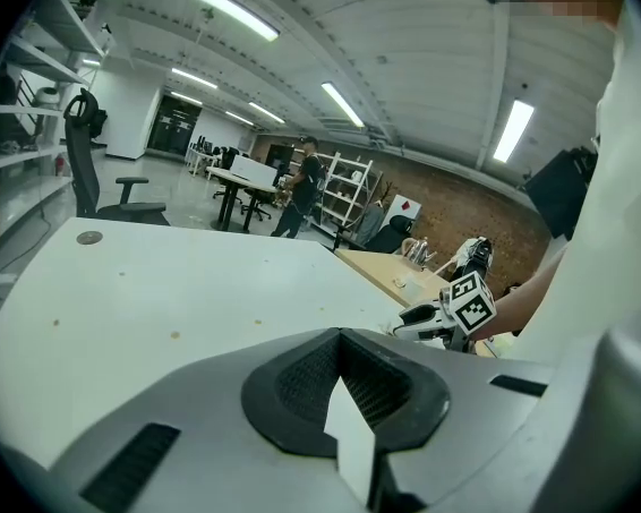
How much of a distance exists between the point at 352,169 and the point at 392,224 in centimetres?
295.4

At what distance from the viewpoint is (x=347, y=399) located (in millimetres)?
184

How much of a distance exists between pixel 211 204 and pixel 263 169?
5.616 feet

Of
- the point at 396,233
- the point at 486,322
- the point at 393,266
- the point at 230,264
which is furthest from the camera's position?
the point at 396,233

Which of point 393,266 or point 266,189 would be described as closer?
point 393,266

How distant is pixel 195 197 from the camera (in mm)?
2880

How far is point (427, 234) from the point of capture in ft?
10.37

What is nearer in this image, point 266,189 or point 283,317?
point 283,317

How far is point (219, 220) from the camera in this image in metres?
2.40

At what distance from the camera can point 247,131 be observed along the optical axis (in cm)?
474.8

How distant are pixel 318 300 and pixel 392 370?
11.76 inches

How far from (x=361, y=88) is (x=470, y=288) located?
10.703 feet

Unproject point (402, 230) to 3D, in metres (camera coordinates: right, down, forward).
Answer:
(0.716, -0.225, 1.386)

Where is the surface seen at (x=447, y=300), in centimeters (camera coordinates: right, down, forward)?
(24.5, 9.0, 27.9)

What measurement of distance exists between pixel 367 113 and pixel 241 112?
4.23 meters

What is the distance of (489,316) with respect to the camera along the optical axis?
206 mm

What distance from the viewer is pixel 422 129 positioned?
2.44 metres

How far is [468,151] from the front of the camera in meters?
2.19

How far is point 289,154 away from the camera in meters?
3.49

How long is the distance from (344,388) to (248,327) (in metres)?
0.16

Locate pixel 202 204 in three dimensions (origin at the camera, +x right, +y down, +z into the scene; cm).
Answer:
(-213.7, -90.5, 270.3)

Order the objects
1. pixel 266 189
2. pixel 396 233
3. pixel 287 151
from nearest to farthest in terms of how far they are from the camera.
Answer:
pixel 396 233
pixel 266 189
pixel 287 151

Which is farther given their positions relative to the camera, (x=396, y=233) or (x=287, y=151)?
(x=287, y=151)
